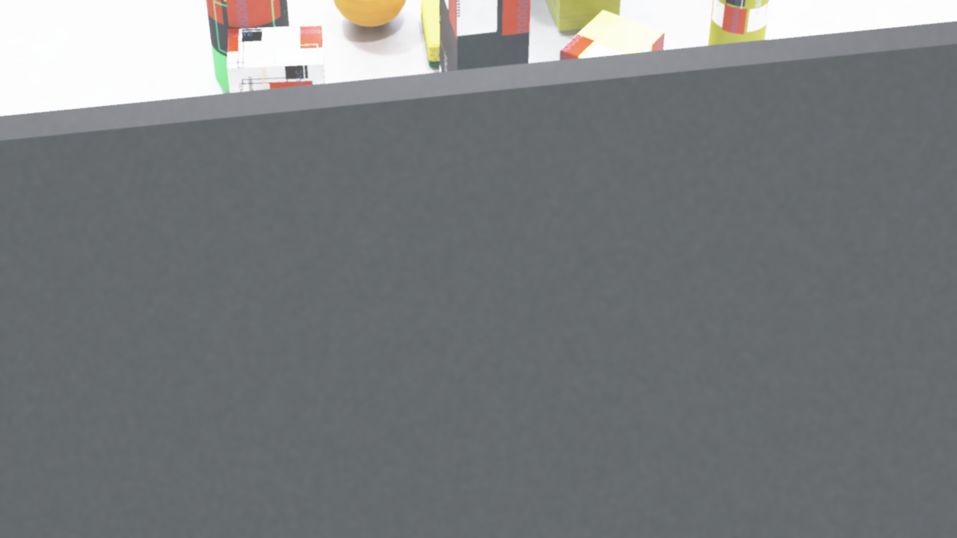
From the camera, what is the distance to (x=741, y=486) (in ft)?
3.636

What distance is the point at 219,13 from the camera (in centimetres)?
161.0

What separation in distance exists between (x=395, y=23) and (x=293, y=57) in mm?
205

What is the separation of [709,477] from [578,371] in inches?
5.62

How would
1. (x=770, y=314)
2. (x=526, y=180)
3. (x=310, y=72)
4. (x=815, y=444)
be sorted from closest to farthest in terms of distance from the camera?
(x=526, y=180) < (x=770, y=314) < (x=815, y=444) < (x=310, y=72)

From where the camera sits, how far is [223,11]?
160.6 cm

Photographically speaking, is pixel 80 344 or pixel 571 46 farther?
pixel 571 46

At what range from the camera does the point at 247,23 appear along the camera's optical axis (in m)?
1.610

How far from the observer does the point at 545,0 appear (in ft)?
5.863

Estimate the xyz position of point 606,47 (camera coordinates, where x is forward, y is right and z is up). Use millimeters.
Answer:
(1673, 123, 213)

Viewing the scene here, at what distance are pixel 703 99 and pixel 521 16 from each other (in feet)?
2.243

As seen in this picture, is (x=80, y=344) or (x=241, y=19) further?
(x=241, y=19)

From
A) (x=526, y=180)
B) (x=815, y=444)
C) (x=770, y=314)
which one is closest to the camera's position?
(x=526, y=180)

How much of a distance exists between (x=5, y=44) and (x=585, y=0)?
576 mm

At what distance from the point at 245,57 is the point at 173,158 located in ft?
2.415

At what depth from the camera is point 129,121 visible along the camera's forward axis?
0.842 m

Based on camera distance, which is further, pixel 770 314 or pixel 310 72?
pixel 310 72

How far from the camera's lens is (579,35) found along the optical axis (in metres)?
1.688

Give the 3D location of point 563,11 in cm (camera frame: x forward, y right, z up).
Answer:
(172.9, 8.4, 25.6)

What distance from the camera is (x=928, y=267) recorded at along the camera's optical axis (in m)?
1.003

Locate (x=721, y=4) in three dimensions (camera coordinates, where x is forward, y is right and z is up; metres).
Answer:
(1.605, 0.224, 0.244)

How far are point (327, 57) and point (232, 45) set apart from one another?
0.142 metres

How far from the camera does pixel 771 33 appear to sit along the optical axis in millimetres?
3146
